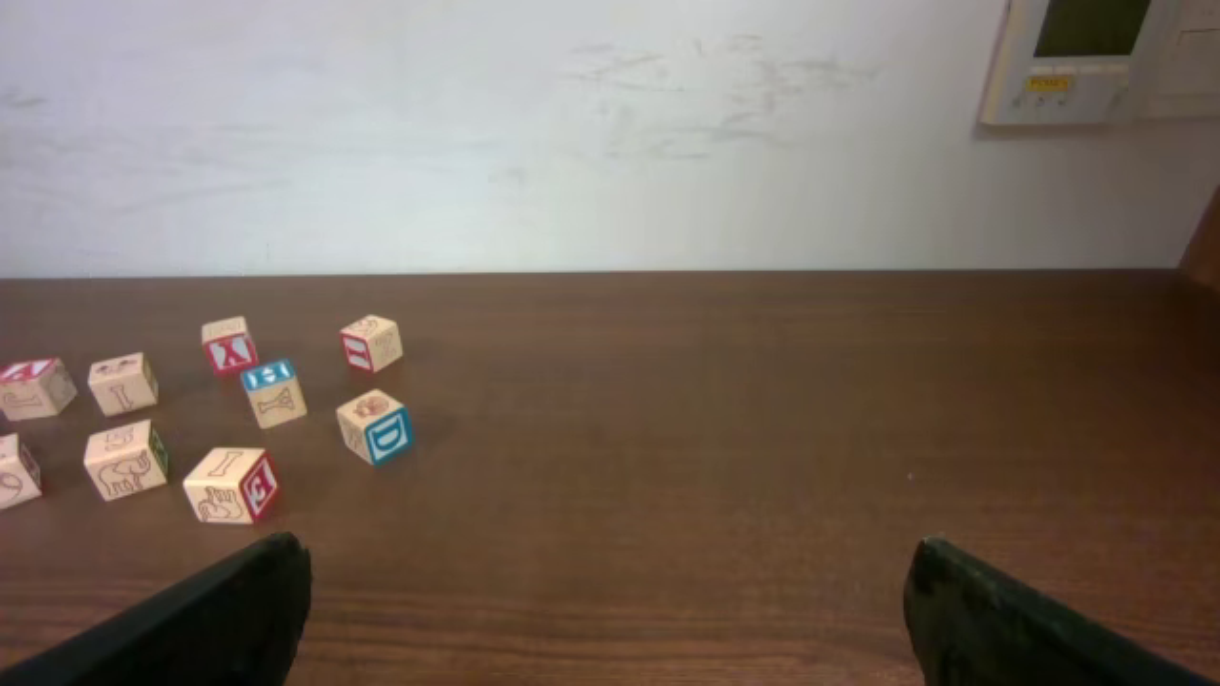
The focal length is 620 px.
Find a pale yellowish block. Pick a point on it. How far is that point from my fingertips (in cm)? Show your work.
Where the fingertips would meet: at (603, 568), depth ≈ 9.5 cm
Pale yellowish block: at (121, 378), depth ≈ 42.0 cm
Forward = object depth − fingertip depth = 42.0 − 9.5 = 32.5 cm
Right of the fingertips ≈ -33.2 cm
Down from the fingertips ≈ -0.9 cm
Distance = √(forward² + right² + down²) = √(32.5² + (-33.2)² + (-0.9)²) = 46.5 cm
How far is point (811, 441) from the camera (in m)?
0.395
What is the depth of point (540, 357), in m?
0.492
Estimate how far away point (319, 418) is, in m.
0.423
